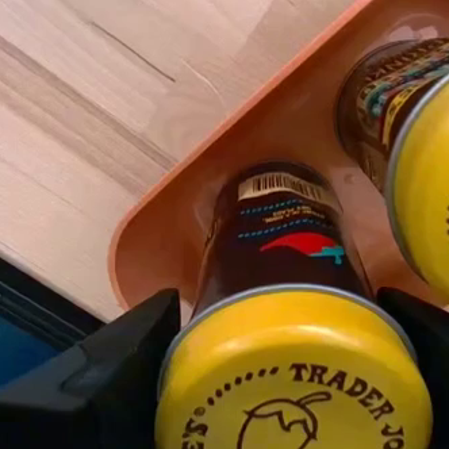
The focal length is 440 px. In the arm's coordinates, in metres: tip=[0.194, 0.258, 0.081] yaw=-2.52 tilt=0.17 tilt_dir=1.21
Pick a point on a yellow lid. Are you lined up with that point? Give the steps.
Yellow lid: at (295, 399)
Going straight down, the gripper lands at: (284, 306)
Error right in the image ≈ 0.003 m
Error up in the image ≈ 0.010 m (measured parallel to the ground, though from here the point appears below the landing spot)
Image right, in the arm's axes = (cos(yaw), sin(yaw)) = (cos(-2.52), sin(-2.52)) = (-0.813, -0.582)
Image up, in the arm's axes = (-sin(yaw), cos(yaw)) = (0.582, -0.813)
Move = error right × image right + error up × image up = 0.003 × (-0.813, -0.582) + 0.010 × (0.582, -0.813) = (0.003, -0.010) m
Target = tip + move = (0.194, 0.258) + (0.003, -0.010) = (0.197, 0.248) m
Distance to move = √(0.003² + (-0.010)²) = 0.010 m
Lined up (within 0.02 m)? 0.010 < 0.02, so yes
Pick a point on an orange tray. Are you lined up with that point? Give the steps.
Orange tray: at (280, 126)
Going straight down, the gripper lands at: (284, 306)
Error right in the image ≈ -0.008 m
Error up in the image ≈ 0.027 m
Image right, in the arm's axes = (cos(yaw), sin(yaw)) = (cos(-2.52), sin(-2.52)) = (-0.813, -0.582)
Image up, in the arm's axes = (-sin(yaw), cos(yaw)) = (0.582, -0.813)
Move = error right × image right + error up × image up = -0.008 × (-0.813, -0.582) + 0.027 × (0.582, -0.813) = (0.022, -0.017) m
Target = tip + move = (0.194, 0.258) + (0.022, -0.017) = (0.216, 0.241) m
Distance to move = √(0.022² + (-0.017)²) = 0.028 m
Lined up (within 0.02 m)? 0.028 ≥ 0.02, so no
